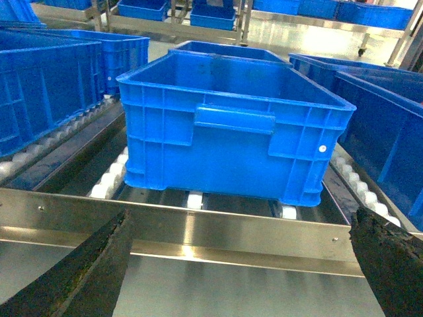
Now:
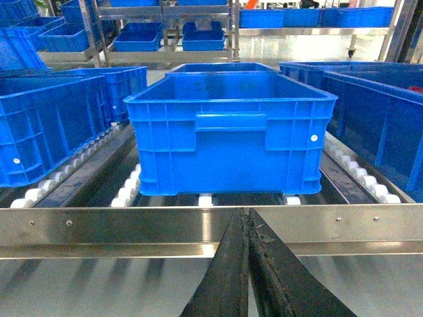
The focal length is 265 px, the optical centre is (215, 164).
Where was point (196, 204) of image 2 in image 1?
[184, 202]
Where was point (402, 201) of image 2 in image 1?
[402, 226]
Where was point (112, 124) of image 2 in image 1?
[105, 96]
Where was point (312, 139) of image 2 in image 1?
[321, 149]
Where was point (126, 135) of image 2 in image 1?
[118, 112]
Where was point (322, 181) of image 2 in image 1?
[322, 194]
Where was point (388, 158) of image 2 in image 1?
[393, 176]
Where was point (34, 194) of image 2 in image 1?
[7, 168]
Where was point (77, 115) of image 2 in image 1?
[66, 83]
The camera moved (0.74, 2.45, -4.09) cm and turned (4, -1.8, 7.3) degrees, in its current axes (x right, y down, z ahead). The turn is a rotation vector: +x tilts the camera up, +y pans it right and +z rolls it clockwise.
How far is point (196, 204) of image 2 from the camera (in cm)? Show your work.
In image 1: (184, 202)
Lens distortion: small
Without the rotation = (184, 202) rotated by (-4, 1.8, -7.3) degrees = (198, 224)
Shift in y = 224 - 204 = 20 px
Pixels from centre = 224 - 164 = 60 px
Depth = (focal length * move down - pixels from centre * move ahead) / shift = (265 * 2.45 - 60 * (-4.09)) / 20 = (649.25 - (-245.4)) / 20 = 894.65 / 20 = 44.7 cm
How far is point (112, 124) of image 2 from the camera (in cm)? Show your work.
In image 1: (105, 96)
Lens distortion: small
Without the rotation = (105, 96) rotated by (-4, 1.8, -7.3) degrees = (110, 130)
Shift in y = 130 - 124 = 6 px, too small to triangulate
Depth by eye: about 88.8 cm
